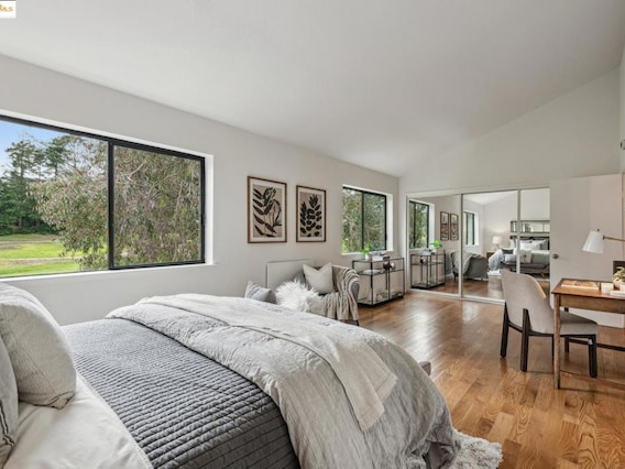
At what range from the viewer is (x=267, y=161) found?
14.2ft

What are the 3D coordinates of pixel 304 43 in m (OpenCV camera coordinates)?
(-0.07, -1.56, 2.85)

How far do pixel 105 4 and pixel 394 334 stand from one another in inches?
149

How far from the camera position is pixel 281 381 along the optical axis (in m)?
1.12

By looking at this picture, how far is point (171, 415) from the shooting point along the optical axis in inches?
38.6

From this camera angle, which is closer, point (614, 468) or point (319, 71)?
point (614, 468)

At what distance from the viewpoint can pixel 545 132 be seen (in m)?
5.13

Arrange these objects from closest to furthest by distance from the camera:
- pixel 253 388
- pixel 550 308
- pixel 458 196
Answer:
pixel 253 388 < pixel 550 308 < pixel 458 196

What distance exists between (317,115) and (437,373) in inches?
117

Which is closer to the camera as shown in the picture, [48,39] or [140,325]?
[140,325]

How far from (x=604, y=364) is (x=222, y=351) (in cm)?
338

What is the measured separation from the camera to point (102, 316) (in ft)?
9.52

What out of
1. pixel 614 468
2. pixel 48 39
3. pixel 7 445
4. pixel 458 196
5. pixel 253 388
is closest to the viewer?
pixel 7 445

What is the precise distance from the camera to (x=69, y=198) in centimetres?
286

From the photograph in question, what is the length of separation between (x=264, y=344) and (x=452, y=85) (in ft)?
12.5

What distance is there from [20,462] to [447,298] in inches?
239

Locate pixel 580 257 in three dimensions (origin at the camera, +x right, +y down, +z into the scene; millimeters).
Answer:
(3443, 289, 4469)

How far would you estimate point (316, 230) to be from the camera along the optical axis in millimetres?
5027

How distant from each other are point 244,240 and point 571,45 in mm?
4121

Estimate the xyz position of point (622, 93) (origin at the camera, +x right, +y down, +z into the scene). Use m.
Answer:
(3.77, -1.72, 4.23)

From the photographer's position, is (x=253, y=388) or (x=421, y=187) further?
(x=421, y=187)

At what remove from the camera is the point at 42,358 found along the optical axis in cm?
97

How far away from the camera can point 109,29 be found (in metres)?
2.31
